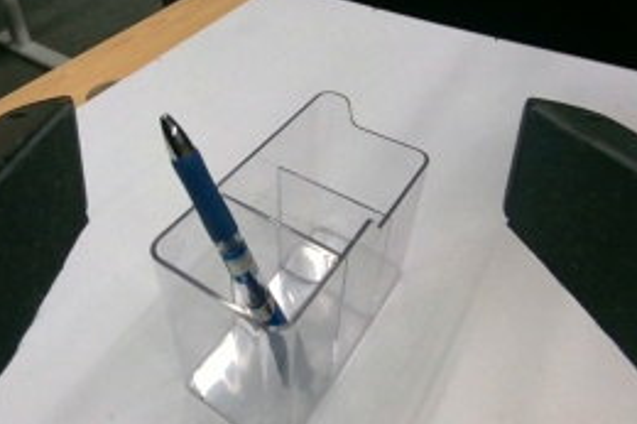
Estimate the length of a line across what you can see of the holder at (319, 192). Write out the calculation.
Actual span ≈ 15.2 cm
Edges: (189, 390), (372, 133)
Span in pixels = √((372 − 189)² + (390 − 133)²) = 315 px
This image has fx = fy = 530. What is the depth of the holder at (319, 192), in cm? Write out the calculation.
Depth = focal length × actual span ÷ span in pixels = 530 × 15.2 ÷ 315 = 25.6 cm
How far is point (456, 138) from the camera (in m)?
0.393
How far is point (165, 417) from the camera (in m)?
0.247
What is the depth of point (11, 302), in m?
0.074
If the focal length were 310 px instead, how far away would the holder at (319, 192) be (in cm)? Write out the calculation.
Depth = focal length × actual span ÷ span in pixels = 310 × 15.2 ÷ 315 = 15.0 cm
